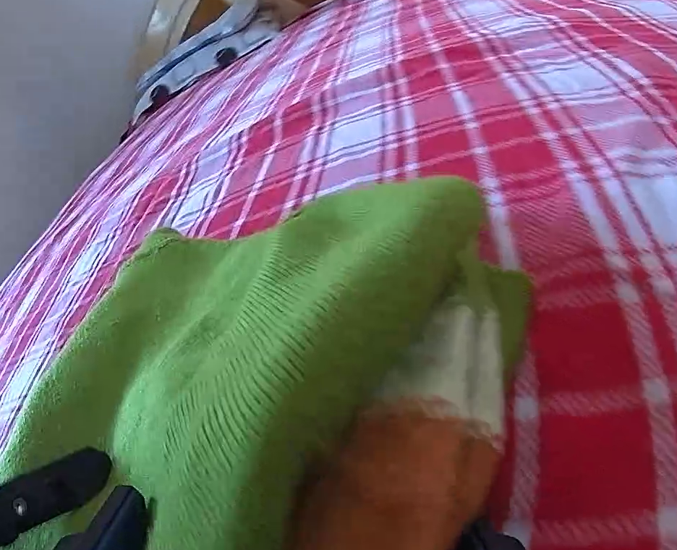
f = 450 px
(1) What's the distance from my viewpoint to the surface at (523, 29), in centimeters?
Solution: 35.7
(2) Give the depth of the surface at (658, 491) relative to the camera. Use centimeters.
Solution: 7.6
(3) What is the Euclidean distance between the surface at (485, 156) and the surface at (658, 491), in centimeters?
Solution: 17.8
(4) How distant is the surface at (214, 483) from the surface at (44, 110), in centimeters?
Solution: 228.5
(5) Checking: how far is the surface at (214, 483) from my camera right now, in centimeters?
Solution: 7.8
